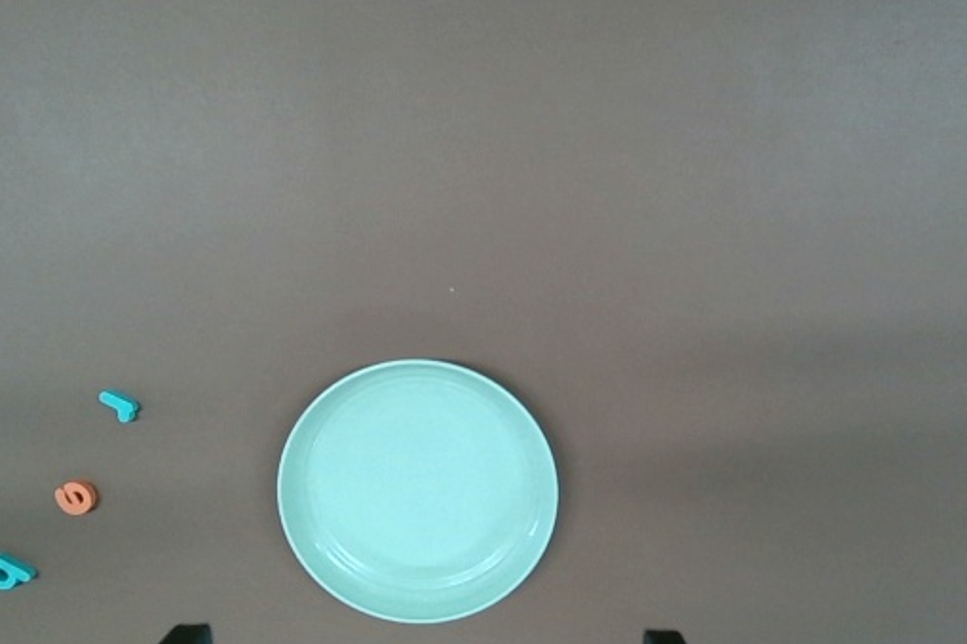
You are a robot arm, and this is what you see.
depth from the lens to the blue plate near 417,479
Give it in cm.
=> 54 cm
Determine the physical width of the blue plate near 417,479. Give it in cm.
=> 20 cm
